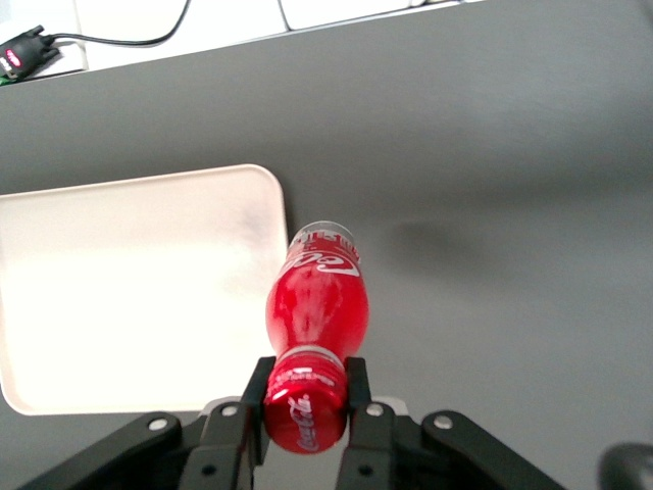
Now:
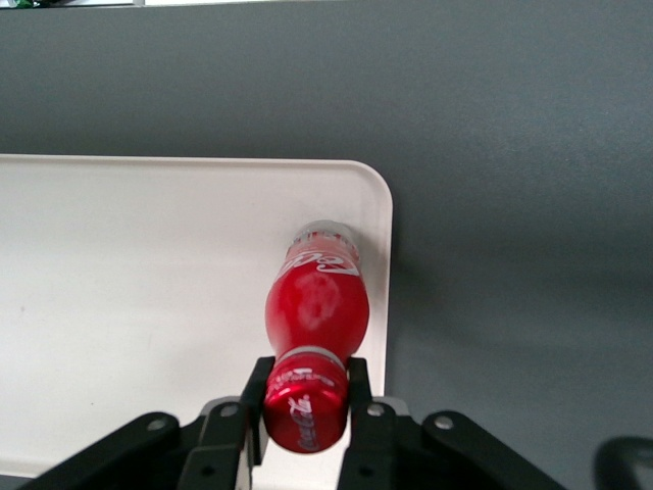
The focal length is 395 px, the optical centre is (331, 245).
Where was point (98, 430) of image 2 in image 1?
[109, 378]
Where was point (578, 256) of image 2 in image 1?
[418, 209]
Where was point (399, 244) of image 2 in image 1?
[292, 218]
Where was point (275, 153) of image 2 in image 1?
[196, 165]
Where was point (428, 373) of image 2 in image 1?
hidden
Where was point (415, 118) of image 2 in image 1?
[289, 125]
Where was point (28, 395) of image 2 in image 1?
[58, 360]
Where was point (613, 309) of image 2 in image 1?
[449, 244]
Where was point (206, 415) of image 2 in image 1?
on the gripper
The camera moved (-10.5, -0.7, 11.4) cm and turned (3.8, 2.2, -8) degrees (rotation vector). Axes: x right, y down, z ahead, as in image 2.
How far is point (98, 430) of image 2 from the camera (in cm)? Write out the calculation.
In image 1: (109, 378)
Lens distortion: small
Without the rotation = (109, 378) rotated by (-3.8, -2.2, 8) degrees = (64, 376)
Parallax in y = 376 - 430 = -54 px
Pixels from centre = 376 - 245 = 131 px
Depth = (focal length * move down - pixels from centre * move ahead) / parallax = (395 * (-0.7) - 131 * 11.4) / (-54) = (-276.5 - 1493.4) / (-54) = -1769.9 / (-54) = 32.8 cm
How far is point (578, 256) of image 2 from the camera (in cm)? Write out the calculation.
In image 1: (418, 209)
Lens distortion: small
Without the rotation = (418, 209) rotated by (-3.8, -2.2, 8) degrees = (404, 247)
Parallax in x = 404 - 578 = -174 px
Pixels from centre = 404 - 331 = 73 px
Depth = (focal length * move right - pixels from centre * move ahead) / parallax = (395 * (-10.5) - 73 * 11.4) / (-174) = (-4147.5 - 832.2) / (-174) = -4979.7 / (-174) = 28.6 cm
